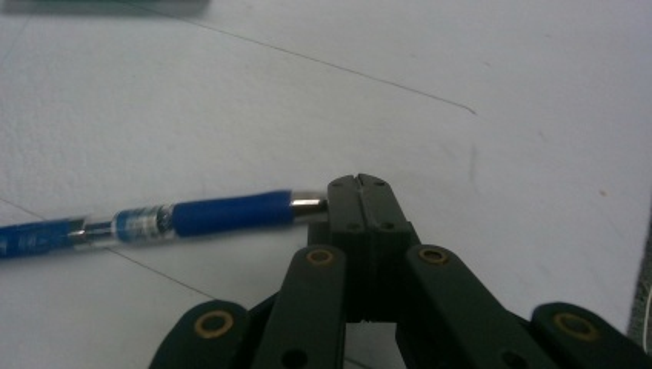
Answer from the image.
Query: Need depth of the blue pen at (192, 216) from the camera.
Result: About 4.4 in.
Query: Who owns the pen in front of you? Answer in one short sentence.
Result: I can't tell from the photo who owns the pen.
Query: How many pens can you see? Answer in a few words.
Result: Just one pen.
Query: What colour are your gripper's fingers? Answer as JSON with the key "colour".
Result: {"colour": "black"}
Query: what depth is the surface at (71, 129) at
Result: About 5.2 in.
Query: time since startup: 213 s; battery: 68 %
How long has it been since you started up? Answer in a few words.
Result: 213 seconds.
